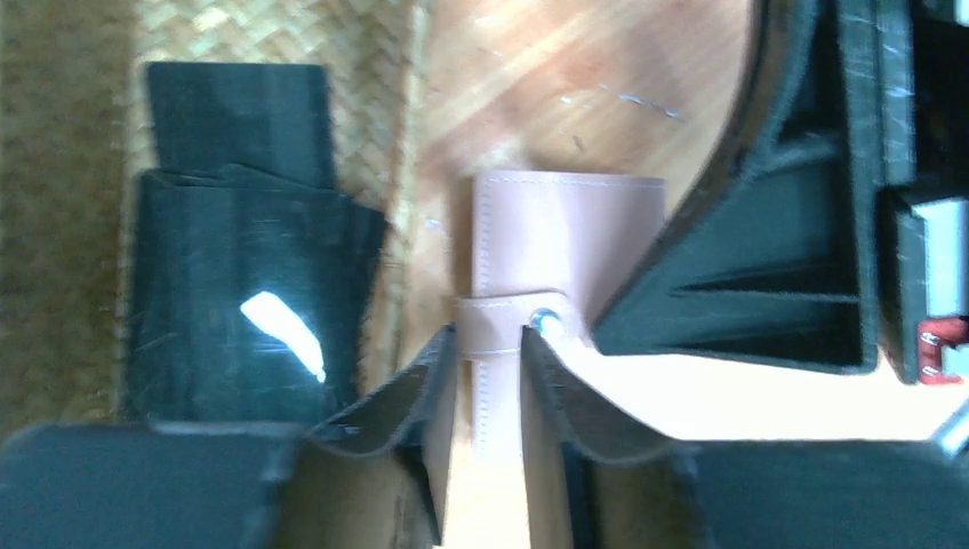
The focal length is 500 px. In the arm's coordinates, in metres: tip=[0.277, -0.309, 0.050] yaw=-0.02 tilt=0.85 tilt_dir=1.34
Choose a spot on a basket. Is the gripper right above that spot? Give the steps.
Basket: pixel (79, 148)
Where the gripper would land: (471, 323)
Gap right in the image ≈ -0.120 m
Gap up in the image ≈ 0.056 m
Image right, in the arm's axes = (cos(yaw), sin(yaw)) = (cos(-0.02), sin(-0.02)) = (1.000, -0.020)
Image up, in the arm's axes = (-sin(yaw), cos(yaw)) = (0.020, 1.000)
Move = gap right × image right + gap up × image up = -0.120 × (1.000, -0.020) + 0.056 × (0.020, 1.000) = (-0.119, 0.058) m
New position = tip + move = (0.277, -0.309) + (-0.119, 0.058) = (0.158, -0.251) m
Distance to move = √((-0.119)² + 0.058²) = 0.132 m
Lined up (within 0.02 m)? 0.132 ≥ 0.02, so no
